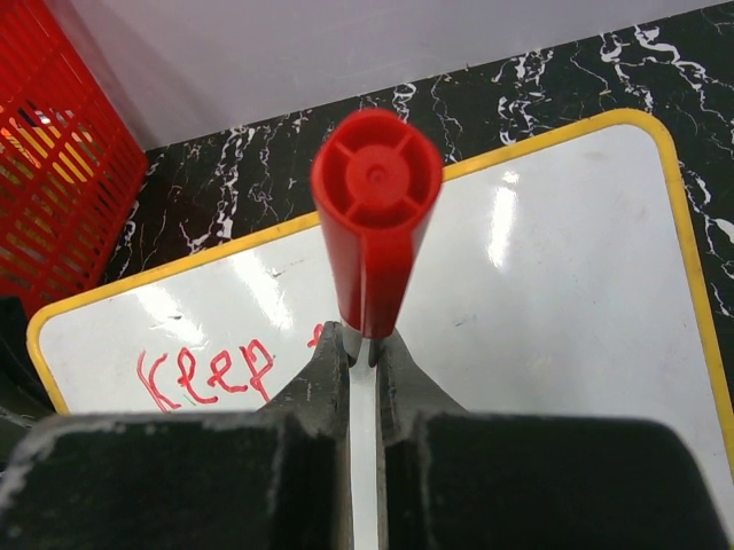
which of the spot at [235, 181] and the spot at [31, 80] does the camera see from farther away
Answer in a sentence.
That's the spot at [235, 181].
Checking: how far is the spot at [696, 119] from my camera right now? Tell me briefly.
Maybe 0.378 metres.
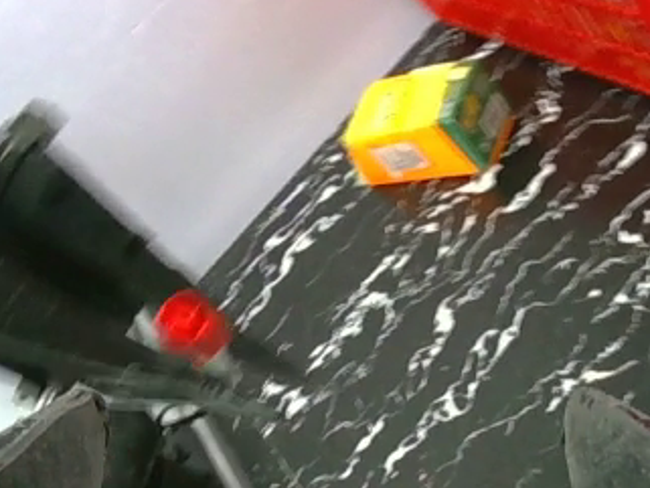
which of the spot at [79, 343] and the spot at [399, 397] does the camera see from farther away
Answer in a sentence.
That's the spot at [399, 397].
Checking: how far is the spot at [513, 41] from my camera right now? Tell me briefly.
Maybe 0.743 metres.
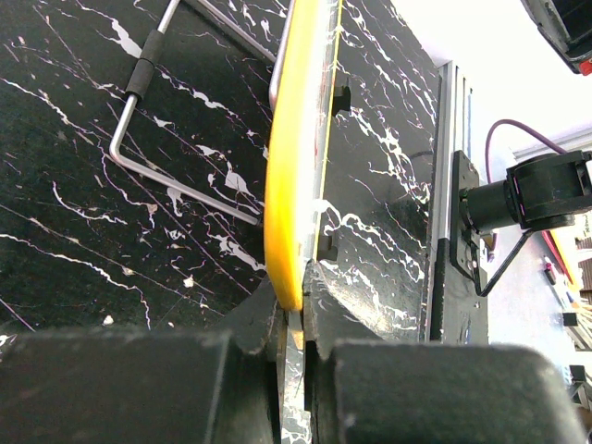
which of the spot at [143, 70] and the spot at [63, 178] does the camera see from farther away
Answer in a sentence.
That's the spot at [143, 70].
Checking: how far is the spot at [508, 338] from my camera right now? Tell me briefly.
Maybe 0.534 metres.
